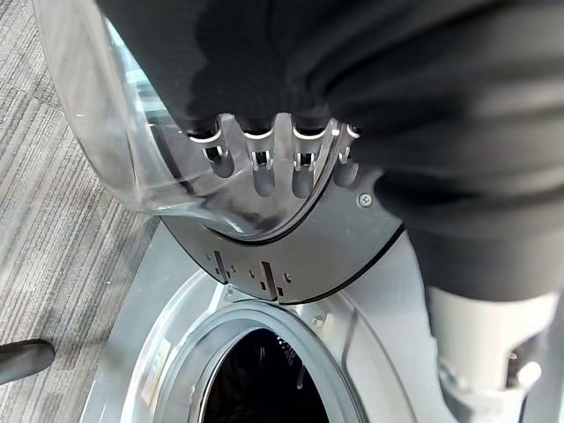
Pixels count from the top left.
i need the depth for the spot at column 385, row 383 0.216 metres
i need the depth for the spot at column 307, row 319 0.279 metres
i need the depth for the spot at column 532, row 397 0.164 metres
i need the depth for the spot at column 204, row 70 0.073 metres
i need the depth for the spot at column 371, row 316 0.239 metres
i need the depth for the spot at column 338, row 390 0.238 metres
